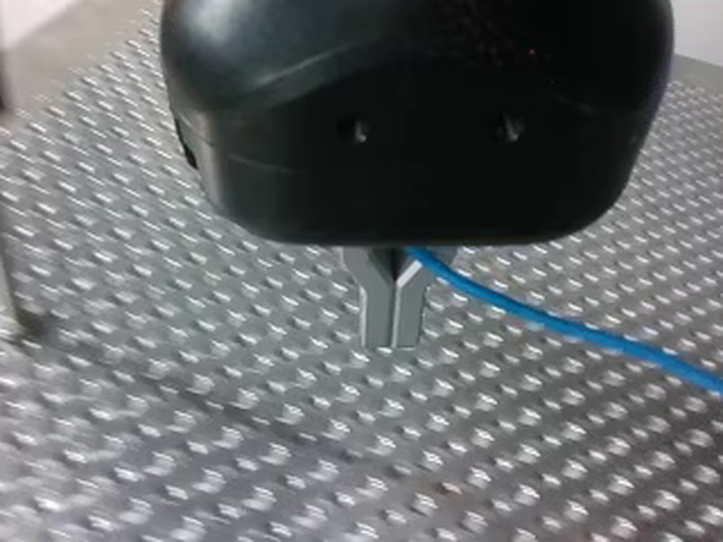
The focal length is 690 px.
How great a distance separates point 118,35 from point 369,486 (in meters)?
0.376

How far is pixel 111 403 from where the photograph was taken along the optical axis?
0.899ft

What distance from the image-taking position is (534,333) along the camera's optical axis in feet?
1.159

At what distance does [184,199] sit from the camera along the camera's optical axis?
37.4 centimetres

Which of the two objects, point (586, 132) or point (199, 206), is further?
point (199, 206)

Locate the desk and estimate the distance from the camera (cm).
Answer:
(132, 430), 26.7 cm

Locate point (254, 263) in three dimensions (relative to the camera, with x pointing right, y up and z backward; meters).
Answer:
(-0.055, 0.004, -0.350)

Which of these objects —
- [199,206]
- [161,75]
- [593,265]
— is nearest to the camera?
[199,206]

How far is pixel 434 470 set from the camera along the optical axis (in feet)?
0.929

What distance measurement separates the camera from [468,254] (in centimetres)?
38.9

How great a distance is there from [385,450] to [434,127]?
0.226 m

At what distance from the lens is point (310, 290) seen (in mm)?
343

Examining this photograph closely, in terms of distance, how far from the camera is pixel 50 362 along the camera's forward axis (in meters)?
0.281

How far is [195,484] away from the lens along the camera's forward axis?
0.257 meters

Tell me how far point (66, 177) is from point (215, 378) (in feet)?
0.511

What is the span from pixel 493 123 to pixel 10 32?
481mm

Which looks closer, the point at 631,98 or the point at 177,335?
the point at 631,98

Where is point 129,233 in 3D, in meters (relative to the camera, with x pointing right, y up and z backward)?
(-0.118, 0.019, -0.347)
